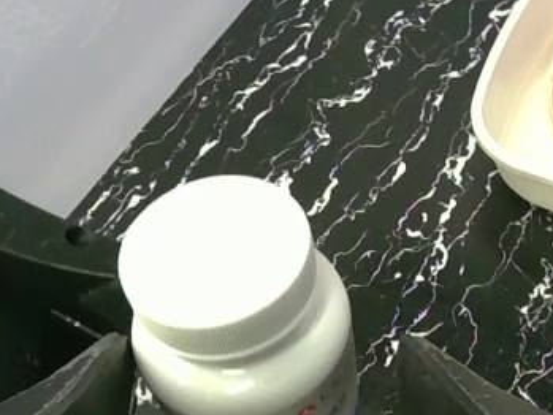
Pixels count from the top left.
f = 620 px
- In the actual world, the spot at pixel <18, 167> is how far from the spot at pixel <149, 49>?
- Close to 9.1 inches.
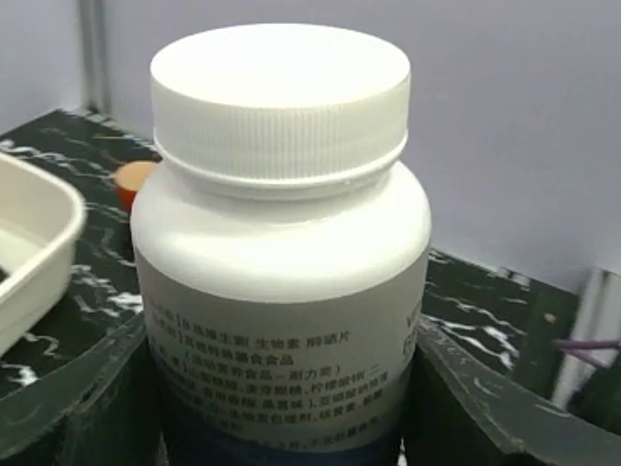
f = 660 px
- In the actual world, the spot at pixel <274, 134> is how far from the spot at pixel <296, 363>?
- Close to 1.4 inches.
